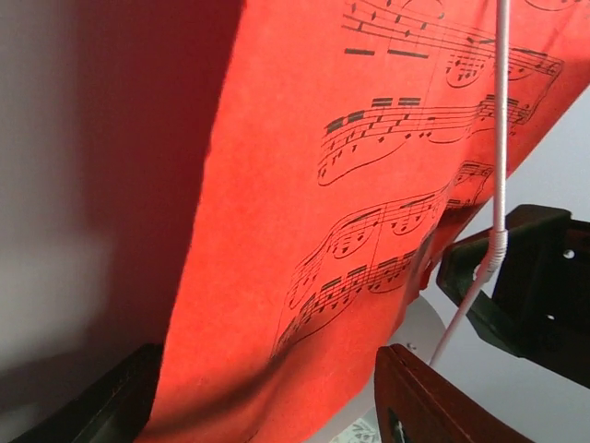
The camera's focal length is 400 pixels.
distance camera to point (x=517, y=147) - 169 mm.
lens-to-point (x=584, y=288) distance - 176 mm.
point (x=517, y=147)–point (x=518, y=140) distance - 3 mm.
